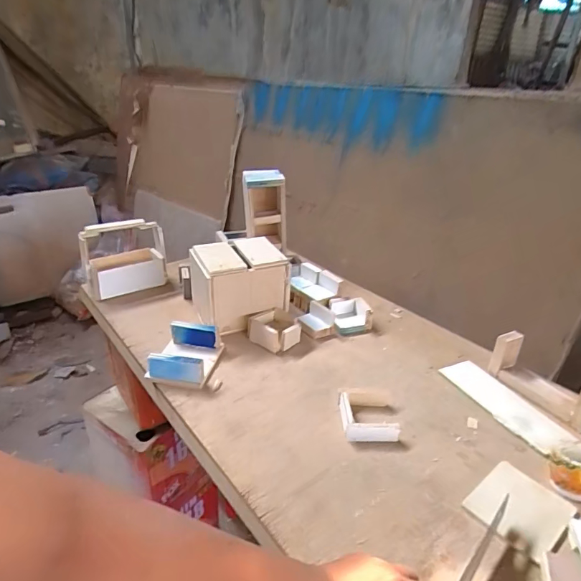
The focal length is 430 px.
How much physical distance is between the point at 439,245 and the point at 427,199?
0.380 ft

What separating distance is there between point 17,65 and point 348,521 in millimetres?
2632

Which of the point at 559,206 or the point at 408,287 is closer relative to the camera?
the point at 559,206

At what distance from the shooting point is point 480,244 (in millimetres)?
1008

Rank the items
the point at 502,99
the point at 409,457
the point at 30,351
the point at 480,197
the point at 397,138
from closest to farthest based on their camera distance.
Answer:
the point at 409,457 < the point at 502,99 < the point at 480,197 < the point at 397,138 < the point at 30,351

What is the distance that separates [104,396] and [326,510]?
70.9 cm

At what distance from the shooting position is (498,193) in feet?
3.183

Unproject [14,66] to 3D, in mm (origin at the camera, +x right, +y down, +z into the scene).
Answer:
(-1413, -1147, 2161)

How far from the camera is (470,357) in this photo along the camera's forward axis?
76.3 cm

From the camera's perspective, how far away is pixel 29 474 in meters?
0.292

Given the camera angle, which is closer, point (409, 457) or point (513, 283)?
point (409, 457)

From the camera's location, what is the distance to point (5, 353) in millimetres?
1930

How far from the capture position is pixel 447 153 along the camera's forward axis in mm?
989

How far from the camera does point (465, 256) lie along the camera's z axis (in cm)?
102.9

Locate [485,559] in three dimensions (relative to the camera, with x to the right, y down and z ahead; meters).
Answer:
(0.204, 0.281, 0.451)

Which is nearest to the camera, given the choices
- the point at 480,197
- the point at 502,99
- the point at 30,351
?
the point at 502,99

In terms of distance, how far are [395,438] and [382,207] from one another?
69.4 centimetres

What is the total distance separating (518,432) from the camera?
610mm

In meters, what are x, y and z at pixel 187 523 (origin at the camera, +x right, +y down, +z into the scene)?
(-0.082, 0.185, 0.336)

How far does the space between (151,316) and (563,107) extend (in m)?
0.896

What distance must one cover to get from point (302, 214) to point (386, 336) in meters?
0.624

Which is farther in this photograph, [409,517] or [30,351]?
[30,351]

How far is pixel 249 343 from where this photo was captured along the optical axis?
0.789 metres
